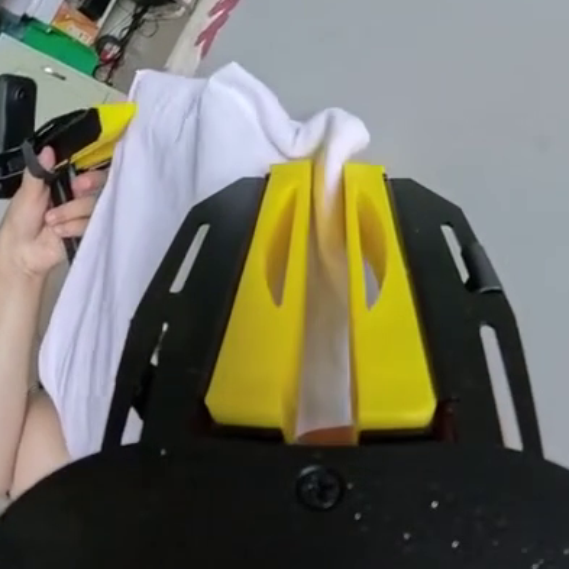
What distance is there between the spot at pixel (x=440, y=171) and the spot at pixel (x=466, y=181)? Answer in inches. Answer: 0.5
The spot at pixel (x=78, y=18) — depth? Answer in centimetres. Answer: 174.4
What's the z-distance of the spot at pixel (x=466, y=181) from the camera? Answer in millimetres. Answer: 133
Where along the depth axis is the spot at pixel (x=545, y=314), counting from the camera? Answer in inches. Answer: 4.3
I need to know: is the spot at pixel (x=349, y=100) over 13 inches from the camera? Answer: No.
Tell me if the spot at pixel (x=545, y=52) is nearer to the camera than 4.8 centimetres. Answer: No.
